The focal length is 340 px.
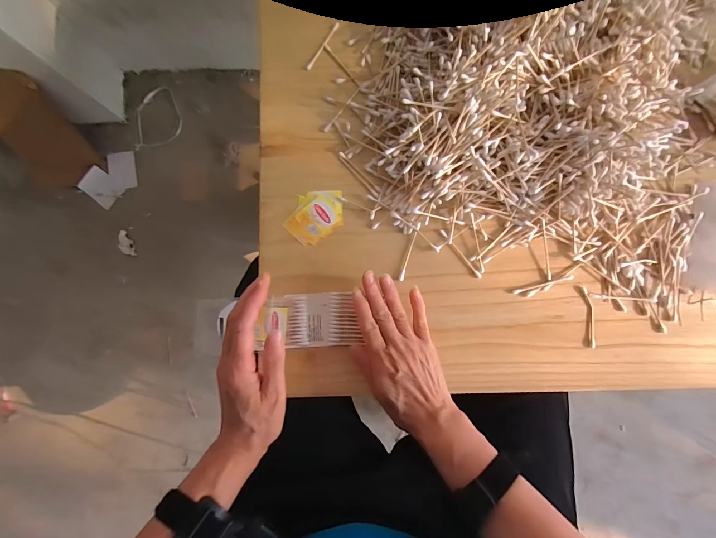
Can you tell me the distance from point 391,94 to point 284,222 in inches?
7.94

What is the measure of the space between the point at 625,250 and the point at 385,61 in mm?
359

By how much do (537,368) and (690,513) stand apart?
0.859 meters

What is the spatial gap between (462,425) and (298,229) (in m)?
0.275

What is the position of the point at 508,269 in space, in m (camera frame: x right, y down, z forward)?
(0.178, 0.000, 0.399)

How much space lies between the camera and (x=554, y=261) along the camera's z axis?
1.300 feet

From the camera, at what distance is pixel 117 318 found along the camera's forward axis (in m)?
0.894

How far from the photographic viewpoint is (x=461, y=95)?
0.371 m

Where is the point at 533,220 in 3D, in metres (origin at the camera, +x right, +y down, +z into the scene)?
(0.205, -0.057, 0.393)

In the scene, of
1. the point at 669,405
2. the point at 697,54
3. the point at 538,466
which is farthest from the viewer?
the point at 669,405

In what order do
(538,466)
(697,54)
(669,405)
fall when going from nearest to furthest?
1. (538,466)
2. (697,54)
3. (669,405)

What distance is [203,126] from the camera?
3.025ft

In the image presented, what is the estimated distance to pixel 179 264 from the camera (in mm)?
955

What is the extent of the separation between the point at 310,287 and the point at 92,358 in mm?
801

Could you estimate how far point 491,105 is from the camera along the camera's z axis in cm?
36.4

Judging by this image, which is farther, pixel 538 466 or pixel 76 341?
pixel 76 341

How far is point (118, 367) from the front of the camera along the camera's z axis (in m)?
0.884

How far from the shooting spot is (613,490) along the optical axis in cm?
81.1

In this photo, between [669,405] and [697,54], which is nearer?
[697,54]

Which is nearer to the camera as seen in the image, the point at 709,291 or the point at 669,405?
the point at 709,291

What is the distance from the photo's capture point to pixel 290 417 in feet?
1.464

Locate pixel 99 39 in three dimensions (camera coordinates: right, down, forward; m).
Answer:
(-0.601, -0.532, 0.787)

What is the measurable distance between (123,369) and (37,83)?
68.0cm
